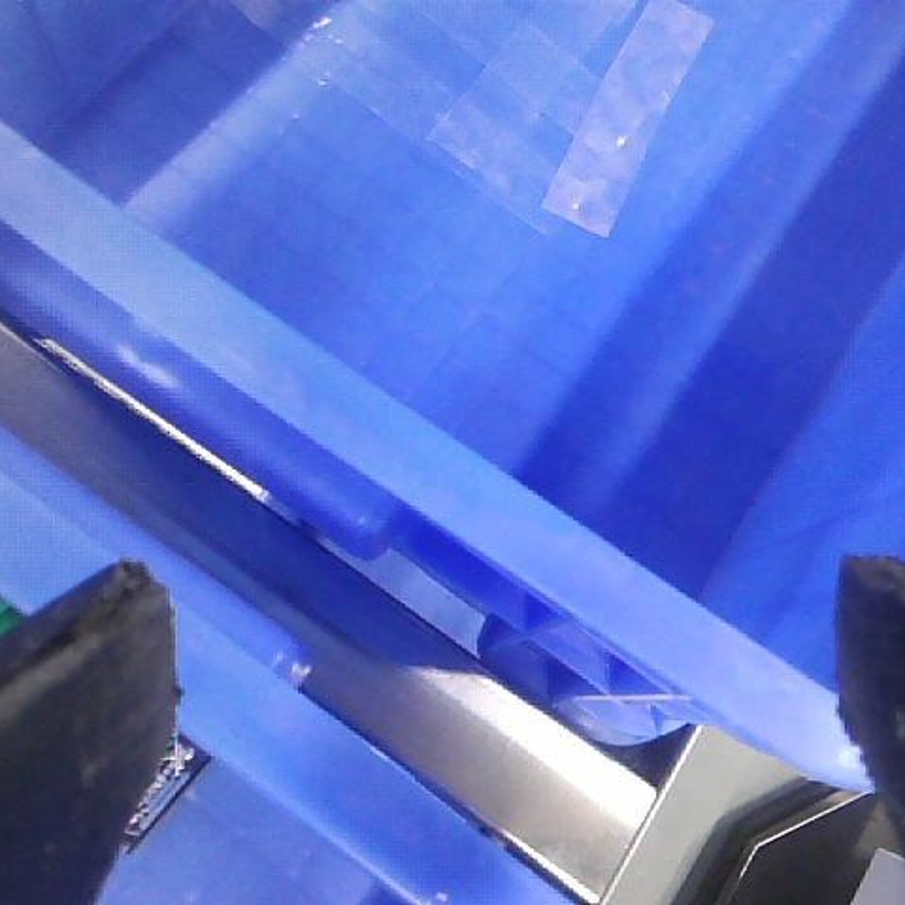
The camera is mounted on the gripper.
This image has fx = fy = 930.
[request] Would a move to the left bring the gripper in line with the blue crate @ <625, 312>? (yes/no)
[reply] no
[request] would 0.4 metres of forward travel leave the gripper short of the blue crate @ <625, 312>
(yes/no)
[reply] no
